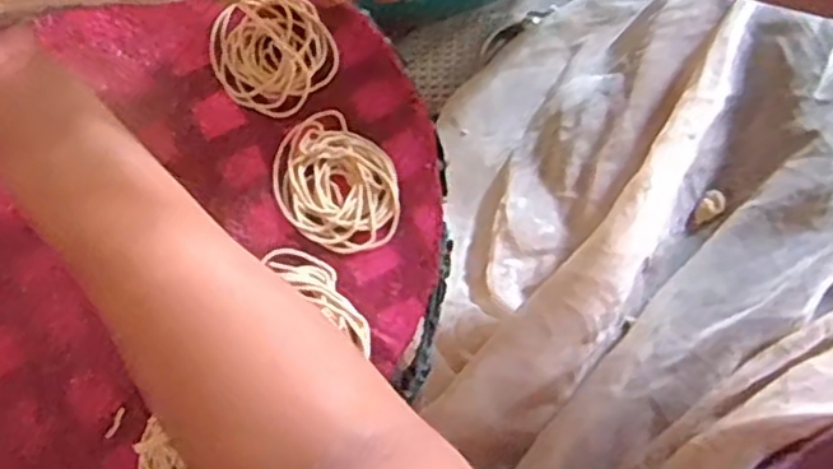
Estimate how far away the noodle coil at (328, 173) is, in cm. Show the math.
Edges: (336, 111), (336, 253)
True size ≈ 7.7 cm
Size in pixels = 253 - 111 = 142 px
Focal length ≈ 810 px
Depth = focal length × true size / size in pixels = 810 × 7.7 / 142 = 43.9 cm
